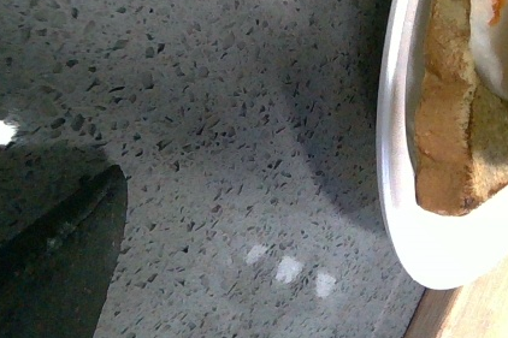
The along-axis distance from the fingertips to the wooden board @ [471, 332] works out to 0.079 meters.
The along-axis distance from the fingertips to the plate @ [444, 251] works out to 0.049 meters.
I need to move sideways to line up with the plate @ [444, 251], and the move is 0.052 meters to the right.
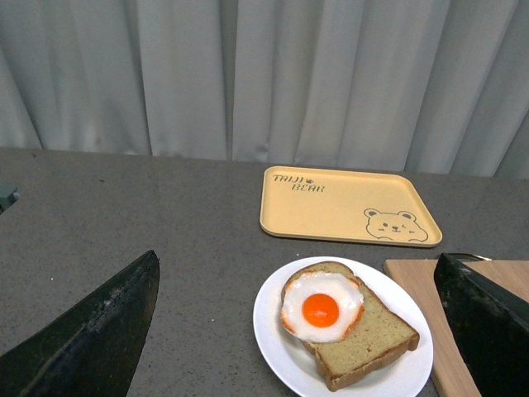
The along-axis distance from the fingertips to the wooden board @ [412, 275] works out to 0.277 meters.
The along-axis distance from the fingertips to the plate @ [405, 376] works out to 0.122 meters.
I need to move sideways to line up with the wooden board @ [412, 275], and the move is 0.202 meters to the right.
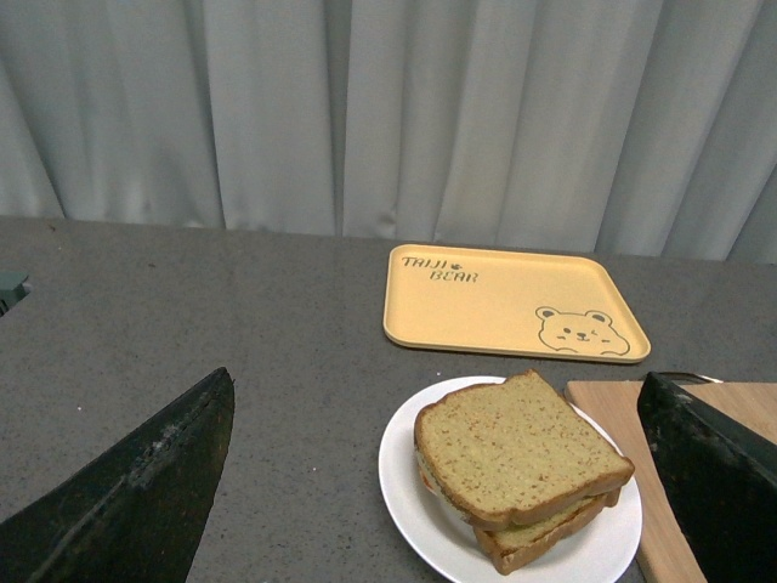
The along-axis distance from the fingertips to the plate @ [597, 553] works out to 0.121 meters.
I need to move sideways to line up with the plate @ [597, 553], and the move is 0.135 meters to the right.
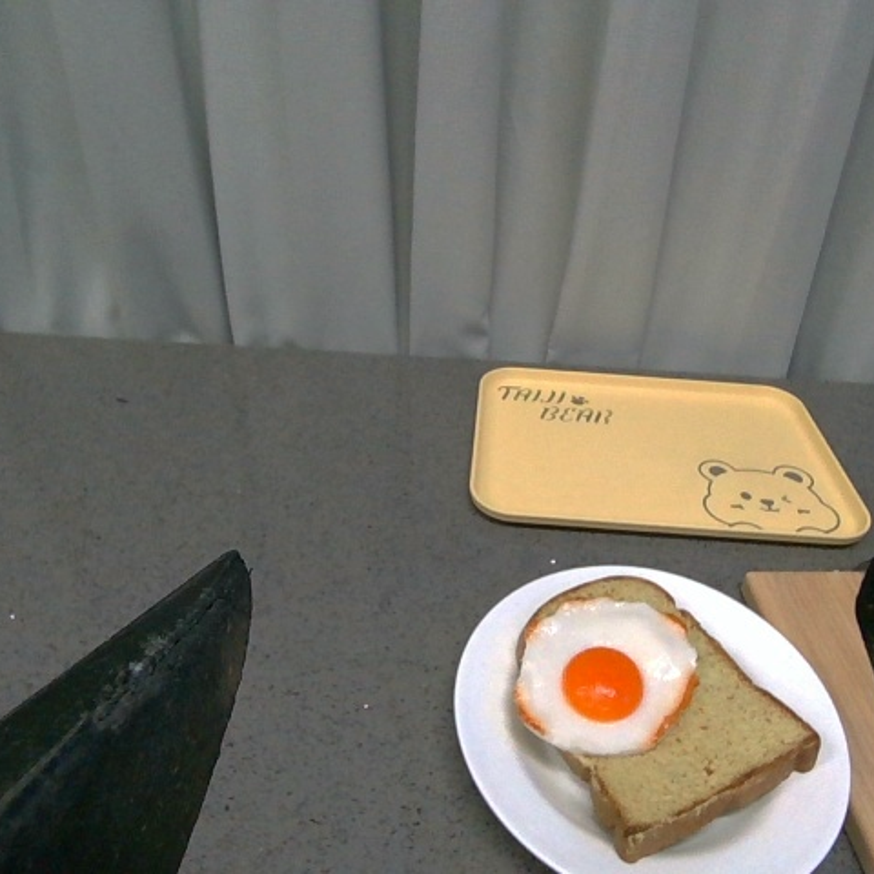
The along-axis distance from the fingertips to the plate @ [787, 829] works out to 0.122 meters.
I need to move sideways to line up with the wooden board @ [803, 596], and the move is 0.204 meters to the right.
